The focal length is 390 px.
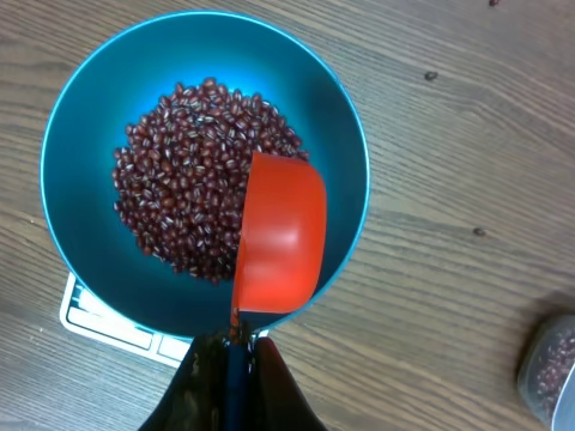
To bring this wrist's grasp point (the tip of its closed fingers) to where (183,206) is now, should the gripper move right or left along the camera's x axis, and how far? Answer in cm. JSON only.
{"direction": "left", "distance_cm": 5.4}

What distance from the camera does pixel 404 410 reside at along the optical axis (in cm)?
32.7

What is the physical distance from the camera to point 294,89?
0.743ft

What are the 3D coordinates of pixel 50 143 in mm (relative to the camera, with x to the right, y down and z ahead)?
(-119, -37, 184)

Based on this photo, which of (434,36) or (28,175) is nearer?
(28,175)

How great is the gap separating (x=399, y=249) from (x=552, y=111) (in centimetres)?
15.5

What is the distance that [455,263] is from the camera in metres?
0.319

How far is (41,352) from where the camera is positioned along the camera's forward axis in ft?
0.952

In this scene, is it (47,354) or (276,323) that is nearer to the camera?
(276,323)

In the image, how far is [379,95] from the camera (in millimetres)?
300

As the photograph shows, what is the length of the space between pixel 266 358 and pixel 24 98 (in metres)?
0.297

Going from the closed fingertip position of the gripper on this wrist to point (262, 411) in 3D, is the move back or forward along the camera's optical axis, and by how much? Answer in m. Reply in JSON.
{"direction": "back", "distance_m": 0.033}

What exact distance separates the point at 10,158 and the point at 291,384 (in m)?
0.304

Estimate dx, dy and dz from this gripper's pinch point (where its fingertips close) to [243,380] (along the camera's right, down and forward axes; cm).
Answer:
(0.2, -0.3, -2.1)

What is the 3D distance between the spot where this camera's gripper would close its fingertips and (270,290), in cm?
4.1

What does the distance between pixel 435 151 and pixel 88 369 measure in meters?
0.322

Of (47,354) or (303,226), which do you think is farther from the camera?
(47,354)

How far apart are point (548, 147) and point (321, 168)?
0.634 ft

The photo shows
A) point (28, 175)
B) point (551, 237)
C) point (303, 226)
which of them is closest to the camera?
point (303, 226)

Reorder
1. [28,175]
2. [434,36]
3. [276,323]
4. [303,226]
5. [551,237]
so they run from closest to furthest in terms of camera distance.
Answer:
[303,226], [276,323], [28,175], [434,36], [551,237]

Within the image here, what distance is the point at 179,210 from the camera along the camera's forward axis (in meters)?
0.238

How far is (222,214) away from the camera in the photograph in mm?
240

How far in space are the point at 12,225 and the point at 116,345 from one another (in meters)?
0.123

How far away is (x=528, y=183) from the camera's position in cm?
31.9

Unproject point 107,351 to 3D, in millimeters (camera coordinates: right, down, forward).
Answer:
(-144, 109, 296)

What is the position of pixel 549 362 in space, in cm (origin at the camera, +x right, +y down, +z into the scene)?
(18.5, 10.4, 29.6)

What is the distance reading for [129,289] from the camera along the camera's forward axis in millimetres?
214
